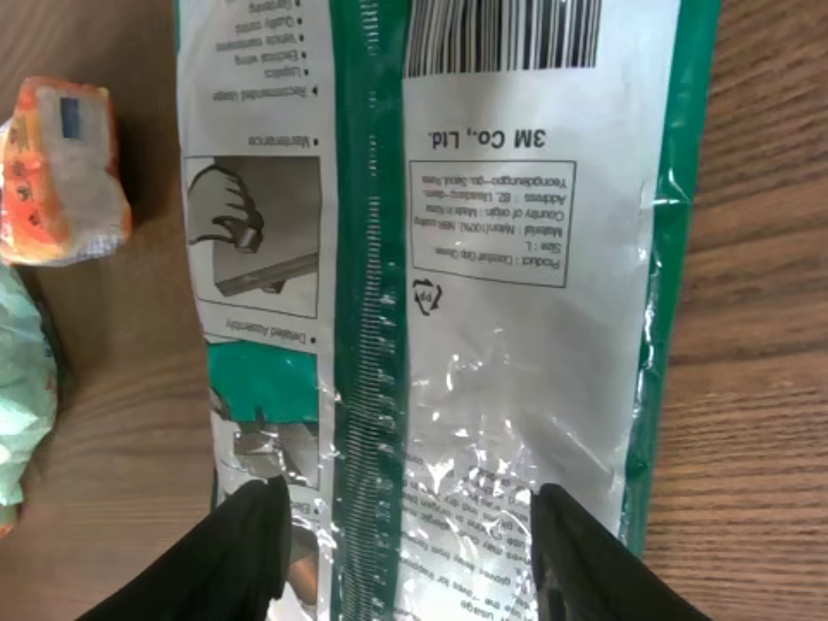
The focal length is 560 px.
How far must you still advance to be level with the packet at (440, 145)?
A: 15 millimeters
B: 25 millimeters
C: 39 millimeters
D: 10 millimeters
C: 39 millimeters
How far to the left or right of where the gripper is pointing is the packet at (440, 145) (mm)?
Right 9 millimeters
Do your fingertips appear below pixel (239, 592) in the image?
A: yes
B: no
B: no
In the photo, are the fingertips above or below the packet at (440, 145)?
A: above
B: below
B: below
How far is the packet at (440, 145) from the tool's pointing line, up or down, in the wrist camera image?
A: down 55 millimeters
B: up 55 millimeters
B: up 55 millimeters
